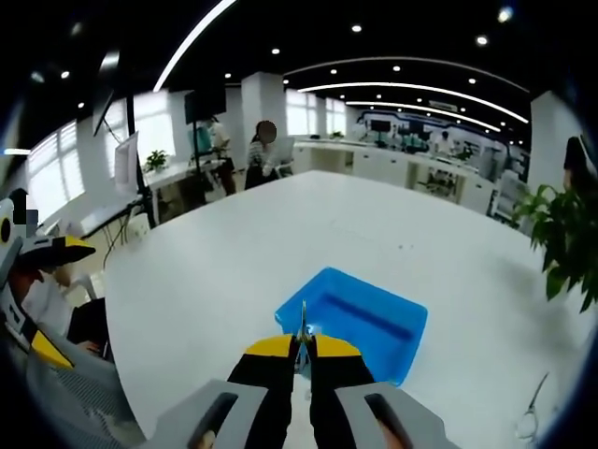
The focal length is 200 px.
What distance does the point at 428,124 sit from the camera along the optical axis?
373.9 cm

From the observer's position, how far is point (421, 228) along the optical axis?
50.7cm

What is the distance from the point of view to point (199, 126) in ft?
4.511

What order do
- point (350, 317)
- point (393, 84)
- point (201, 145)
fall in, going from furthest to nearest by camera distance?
point (393, 84) → point (201, 145) → point (350, 317)

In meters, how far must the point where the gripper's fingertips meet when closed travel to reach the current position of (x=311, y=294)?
0.155

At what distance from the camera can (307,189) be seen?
32.08 inches

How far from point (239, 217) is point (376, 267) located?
422 millimetres

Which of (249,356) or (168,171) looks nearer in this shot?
(249,356)

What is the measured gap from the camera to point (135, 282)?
1.075 feet

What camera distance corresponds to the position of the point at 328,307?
0.293 metres

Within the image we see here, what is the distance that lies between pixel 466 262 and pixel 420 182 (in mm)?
3984

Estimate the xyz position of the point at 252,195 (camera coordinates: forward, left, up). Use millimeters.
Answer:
(768, 196, 178)

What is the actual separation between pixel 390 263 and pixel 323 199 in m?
0.387

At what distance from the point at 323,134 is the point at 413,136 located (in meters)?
2.797

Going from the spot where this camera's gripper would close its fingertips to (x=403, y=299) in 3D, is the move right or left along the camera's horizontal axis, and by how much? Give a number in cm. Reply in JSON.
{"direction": "right", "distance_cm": 13.2}

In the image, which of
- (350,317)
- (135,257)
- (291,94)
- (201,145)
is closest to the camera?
(350,317)

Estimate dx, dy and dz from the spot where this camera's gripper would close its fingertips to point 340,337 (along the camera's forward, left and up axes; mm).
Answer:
(120, -50, -72)

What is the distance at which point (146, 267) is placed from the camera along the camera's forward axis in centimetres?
37.6

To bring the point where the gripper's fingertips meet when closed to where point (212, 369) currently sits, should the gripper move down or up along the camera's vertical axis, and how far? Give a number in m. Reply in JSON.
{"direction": "down", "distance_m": 0.106}

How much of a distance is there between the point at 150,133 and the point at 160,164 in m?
1.444

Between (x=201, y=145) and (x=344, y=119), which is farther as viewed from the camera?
(x=344, y=119)

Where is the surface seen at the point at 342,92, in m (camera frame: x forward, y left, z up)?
(4.818, -1.286, 4.630)

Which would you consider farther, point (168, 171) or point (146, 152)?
point (146, 152)

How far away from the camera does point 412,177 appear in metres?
2.500

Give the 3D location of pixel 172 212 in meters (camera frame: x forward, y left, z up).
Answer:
(2.027, 1.570, 0.334)

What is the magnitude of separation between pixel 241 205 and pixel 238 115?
4369mm

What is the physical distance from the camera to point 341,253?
419 millimetres
